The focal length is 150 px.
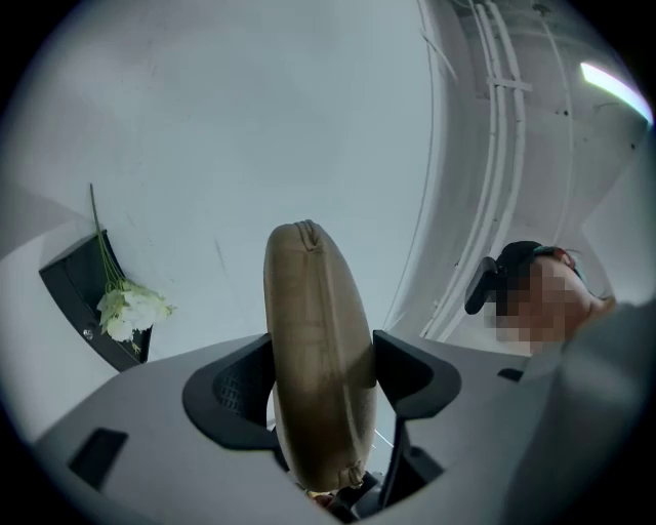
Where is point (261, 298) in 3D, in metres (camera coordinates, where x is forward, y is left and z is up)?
(0.444, 0.200, -0.116)

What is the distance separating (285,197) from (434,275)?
2.15m

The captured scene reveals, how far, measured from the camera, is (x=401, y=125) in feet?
1.71

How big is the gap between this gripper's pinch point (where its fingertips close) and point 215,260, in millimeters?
346

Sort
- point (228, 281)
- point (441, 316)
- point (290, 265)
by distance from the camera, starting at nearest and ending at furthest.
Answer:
point (290, 265)
point (228, 281)
point (441, 316)

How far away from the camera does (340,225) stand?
0.53 m

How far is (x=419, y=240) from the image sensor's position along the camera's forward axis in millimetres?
1109

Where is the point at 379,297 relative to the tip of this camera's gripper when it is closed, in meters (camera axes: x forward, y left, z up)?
(0.941, -0.362, -0.209)

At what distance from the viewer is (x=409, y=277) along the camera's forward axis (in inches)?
52.46

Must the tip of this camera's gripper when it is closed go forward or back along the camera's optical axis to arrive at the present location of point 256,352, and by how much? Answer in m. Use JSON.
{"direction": "back", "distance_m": 0.045}

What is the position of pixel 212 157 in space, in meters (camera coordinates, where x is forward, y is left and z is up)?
(0.233, 0.230, 0.208)

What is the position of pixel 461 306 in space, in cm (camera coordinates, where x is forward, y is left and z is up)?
(130.3, -142.0, -47.8)

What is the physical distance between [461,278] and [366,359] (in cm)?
181.3

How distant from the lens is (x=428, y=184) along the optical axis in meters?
0.87

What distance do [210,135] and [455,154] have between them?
2.02m

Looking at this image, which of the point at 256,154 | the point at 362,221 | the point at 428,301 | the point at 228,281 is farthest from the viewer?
the point at 428,301

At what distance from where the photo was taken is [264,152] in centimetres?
29.3

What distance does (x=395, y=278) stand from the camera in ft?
3.60

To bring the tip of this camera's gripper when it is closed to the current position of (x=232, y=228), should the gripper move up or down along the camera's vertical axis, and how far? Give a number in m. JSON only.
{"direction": "up", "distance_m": 0.129}

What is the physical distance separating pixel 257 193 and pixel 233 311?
33.1 centimetres

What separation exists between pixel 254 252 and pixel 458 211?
242.1cm

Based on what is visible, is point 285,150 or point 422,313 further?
point 422,313

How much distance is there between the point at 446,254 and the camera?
1.75 metres

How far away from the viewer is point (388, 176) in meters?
0.60

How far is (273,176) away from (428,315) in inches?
96.17

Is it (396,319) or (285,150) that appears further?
(396,319)

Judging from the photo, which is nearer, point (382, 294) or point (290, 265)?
point (290, 265)
